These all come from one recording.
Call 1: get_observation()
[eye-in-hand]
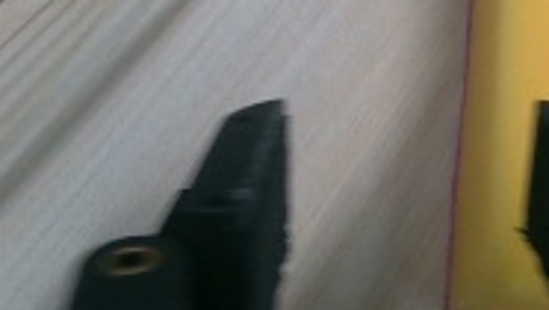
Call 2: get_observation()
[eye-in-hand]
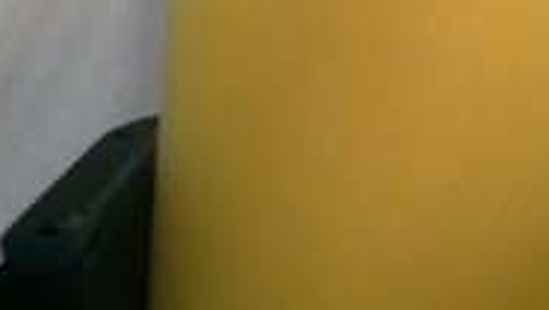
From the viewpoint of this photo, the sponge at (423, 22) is 3 inches away.
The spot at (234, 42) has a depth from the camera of 3 inches.
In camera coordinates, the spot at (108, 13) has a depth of 5 inches.
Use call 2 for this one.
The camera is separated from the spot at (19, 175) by 5 inches.
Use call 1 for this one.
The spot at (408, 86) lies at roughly 6 inches from the camera.
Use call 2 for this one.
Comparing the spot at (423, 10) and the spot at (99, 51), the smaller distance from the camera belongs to the spot at (423, 10).
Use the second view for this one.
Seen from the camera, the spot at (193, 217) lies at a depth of 3 inches.
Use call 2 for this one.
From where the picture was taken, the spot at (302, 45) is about 3 inches away.
